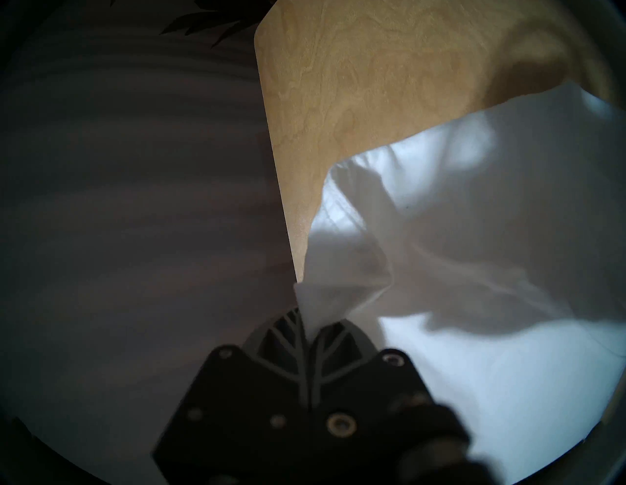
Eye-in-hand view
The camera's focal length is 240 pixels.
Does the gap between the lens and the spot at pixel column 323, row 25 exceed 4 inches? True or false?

True

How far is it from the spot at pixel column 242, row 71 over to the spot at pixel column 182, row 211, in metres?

Approx. 0.569 metres

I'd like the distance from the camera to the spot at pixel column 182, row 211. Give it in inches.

Approx. 26.3 inches

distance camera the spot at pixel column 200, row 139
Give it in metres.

Approx. 0.707 metres

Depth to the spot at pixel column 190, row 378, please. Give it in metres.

Approx. 0.649 metres

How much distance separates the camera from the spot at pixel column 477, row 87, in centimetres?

Approx. 12.1 centimetres

